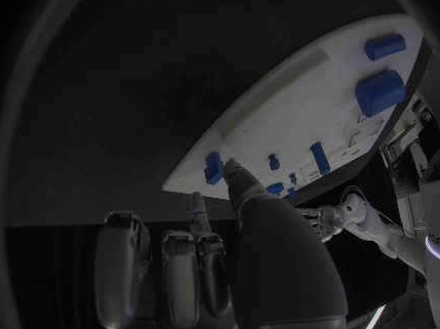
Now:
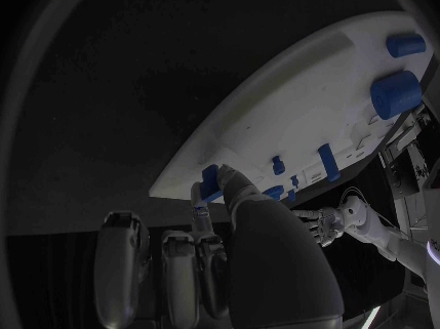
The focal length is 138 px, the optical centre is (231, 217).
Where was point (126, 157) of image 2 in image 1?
[146, 154]
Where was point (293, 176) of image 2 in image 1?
[292, 174]
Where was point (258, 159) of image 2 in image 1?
[257, 157]
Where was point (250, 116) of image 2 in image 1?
[248, 122]
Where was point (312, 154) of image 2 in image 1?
[305, 152]
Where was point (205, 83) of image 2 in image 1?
[213, 96]
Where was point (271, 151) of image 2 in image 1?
[267, 150]
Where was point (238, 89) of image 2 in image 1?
[239, 101]
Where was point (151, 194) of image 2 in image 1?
[164, 188]
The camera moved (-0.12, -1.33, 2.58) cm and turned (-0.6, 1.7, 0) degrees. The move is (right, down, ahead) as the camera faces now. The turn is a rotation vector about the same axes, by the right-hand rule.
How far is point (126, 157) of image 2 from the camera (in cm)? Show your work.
Same point in image 1: (146, 154)
Lens distortion: too large to triangulate
Depth by eye ~ 10.1 cm
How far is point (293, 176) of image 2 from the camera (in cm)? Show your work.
Same point in image 1: (292, 174)
Lens distortion: too large to triangulate
Depth by eye ~ 26.7 cm
